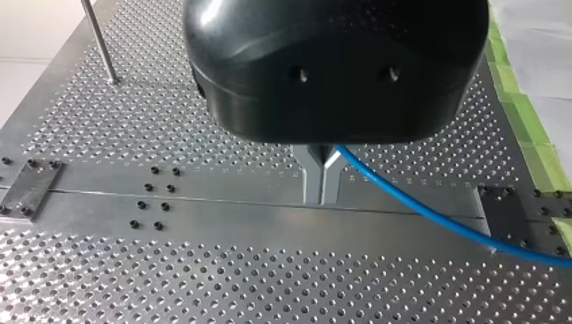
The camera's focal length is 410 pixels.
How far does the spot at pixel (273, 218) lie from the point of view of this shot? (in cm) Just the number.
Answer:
53.0
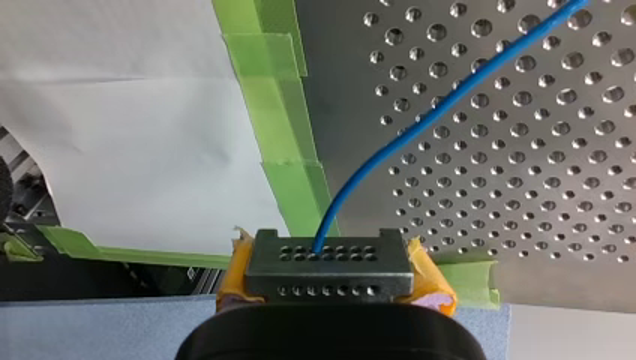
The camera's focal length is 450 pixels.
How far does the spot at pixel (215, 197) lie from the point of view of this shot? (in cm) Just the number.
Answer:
36.1
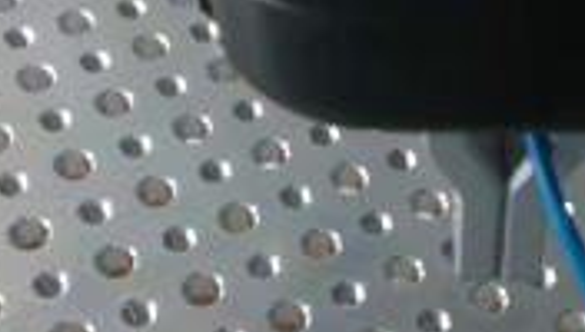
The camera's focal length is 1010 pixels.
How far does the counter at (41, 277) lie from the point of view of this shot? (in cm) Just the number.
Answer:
22.7
